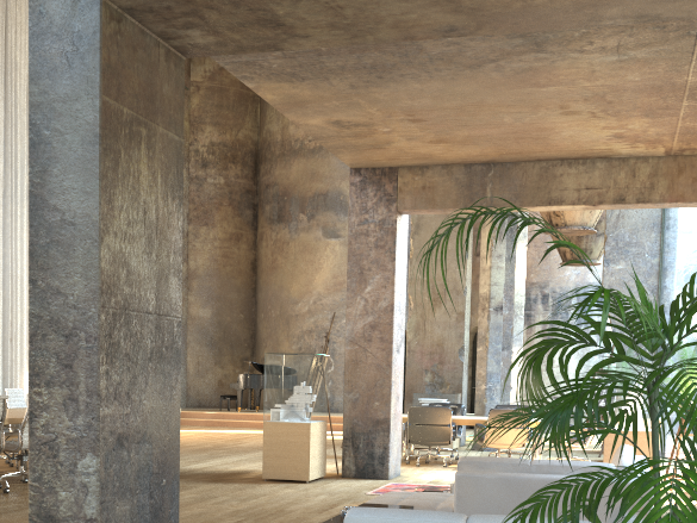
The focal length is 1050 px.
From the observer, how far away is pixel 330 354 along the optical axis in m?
27.1

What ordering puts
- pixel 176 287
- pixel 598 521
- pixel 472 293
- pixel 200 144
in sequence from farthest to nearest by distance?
pixel 200 144 > pixel 472 293 > pixel 176 287 > pixel 598 521

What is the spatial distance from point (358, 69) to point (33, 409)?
4664 mm

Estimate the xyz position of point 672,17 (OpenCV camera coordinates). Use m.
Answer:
(1.74, -1.28, 6.15)

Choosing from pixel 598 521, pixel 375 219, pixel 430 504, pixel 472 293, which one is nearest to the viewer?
pixel 598 521

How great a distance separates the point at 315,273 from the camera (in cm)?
2748

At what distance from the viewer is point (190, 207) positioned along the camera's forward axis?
28.8m

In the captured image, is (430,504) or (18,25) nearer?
(430,504)

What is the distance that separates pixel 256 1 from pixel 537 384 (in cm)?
331

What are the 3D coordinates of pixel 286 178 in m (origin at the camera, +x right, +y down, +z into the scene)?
(-1.63, -2.12, 28.25)

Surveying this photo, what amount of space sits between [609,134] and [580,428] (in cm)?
884

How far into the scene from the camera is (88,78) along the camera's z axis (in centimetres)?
582

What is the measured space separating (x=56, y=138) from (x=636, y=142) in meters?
7.66

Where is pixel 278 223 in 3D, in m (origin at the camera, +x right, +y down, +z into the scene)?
(-1.87, -0.97, 28.33)

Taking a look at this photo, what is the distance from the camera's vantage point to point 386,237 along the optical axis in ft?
43.5

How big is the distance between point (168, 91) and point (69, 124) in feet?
3.19

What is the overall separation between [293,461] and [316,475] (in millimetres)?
409

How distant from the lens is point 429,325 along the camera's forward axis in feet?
65.8

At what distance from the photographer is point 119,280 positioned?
5920 mm

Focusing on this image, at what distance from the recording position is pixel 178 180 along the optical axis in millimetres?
6764

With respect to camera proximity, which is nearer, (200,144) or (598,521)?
(598,521)

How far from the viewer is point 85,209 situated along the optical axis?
18.9 ft

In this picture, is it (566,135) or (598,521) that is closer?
(598,521)
